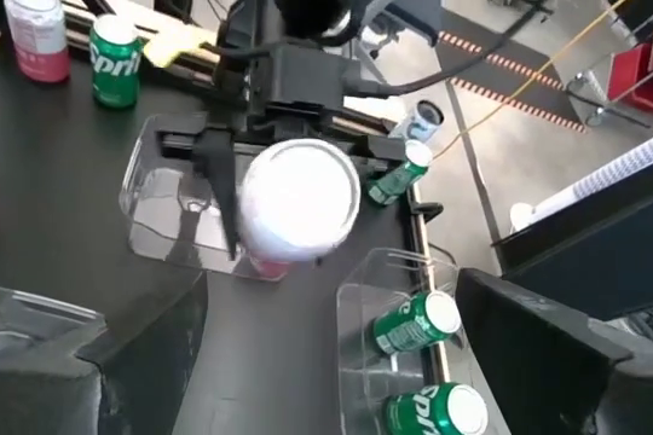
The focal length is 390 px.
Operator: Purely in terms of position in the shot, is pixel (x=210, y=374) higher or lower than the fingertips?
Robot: lower
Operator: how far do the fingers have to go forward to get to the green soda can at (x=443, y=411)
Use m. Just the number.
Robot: 0.238
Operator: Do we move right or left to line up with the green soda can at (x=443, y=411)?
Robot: right
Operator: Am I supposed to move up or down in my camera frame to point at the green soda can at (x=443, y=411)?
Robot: down
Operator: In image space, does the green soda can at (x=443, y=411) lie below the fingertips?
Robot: yes
